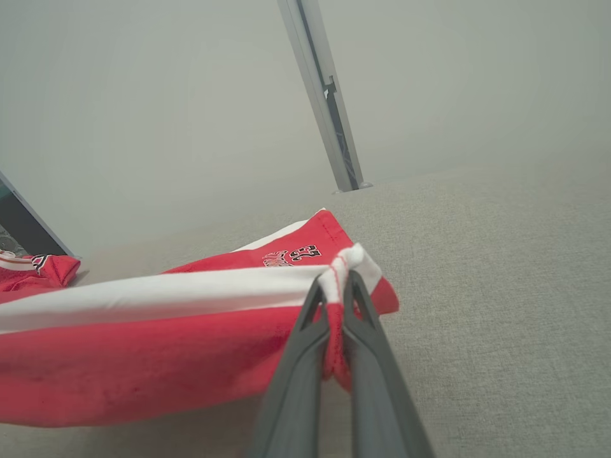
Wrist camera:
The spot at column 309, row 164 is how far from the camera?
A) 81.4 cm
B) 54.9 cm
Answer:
A
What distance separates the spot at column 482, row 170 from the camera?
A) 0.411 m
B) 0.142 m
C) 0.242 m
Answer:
A
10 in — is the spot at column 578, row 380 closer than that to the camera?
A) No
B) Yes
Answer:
B
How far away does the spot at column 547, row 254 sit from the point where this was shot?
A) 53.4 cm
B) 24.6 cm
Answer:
B
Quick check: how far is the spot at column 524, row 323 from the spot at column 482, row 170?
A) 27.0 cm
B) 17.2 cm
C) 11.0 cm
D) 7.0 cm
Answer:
A
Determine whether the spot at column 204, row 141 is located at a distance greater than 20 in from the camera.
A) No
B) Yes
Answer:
B
